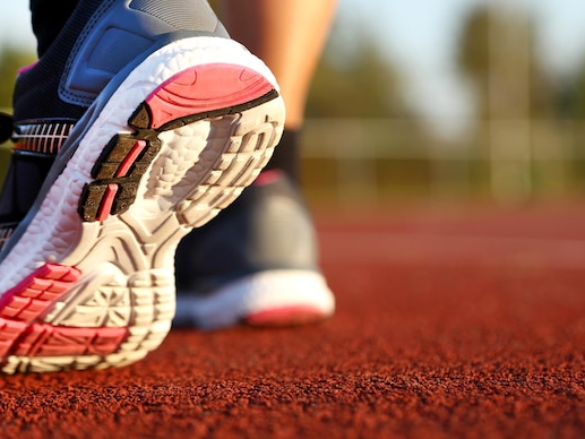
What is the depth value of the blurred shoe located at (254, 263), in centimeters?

about 84.3 cm

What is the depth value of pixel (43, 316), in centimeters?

about 63.9 cm

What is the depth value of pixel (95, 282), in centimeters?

about 63.4 cm

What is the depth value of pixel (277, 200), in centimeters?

about 86.4 cm

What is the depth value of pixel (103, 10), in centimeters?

about 62.7 cm

